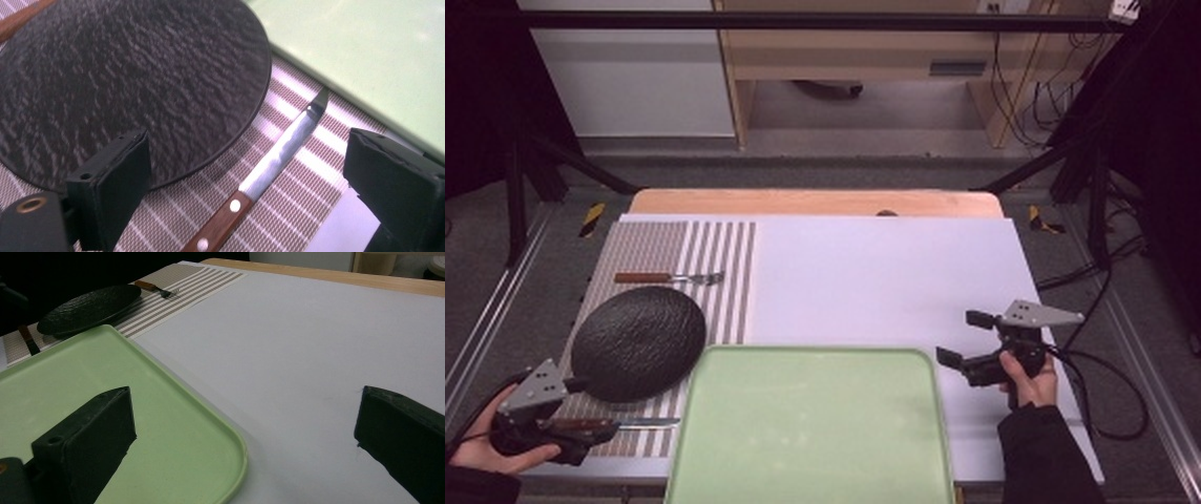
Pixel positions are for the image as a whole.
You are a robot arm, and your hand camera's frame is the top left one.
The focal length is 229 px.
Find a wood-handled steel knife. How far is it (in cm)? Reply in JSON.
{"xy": [262, 176], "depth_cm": 14.9}
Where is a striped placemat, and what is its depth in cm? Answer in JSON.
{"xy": [293, 209], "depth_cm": 14.0}
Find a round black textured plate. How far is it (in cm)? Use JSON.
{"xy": [130, 79], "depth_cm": 17.7}
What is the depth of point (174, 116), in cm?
15.8
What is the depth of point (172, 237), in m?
0.135
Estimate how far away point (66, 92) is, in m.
0.168
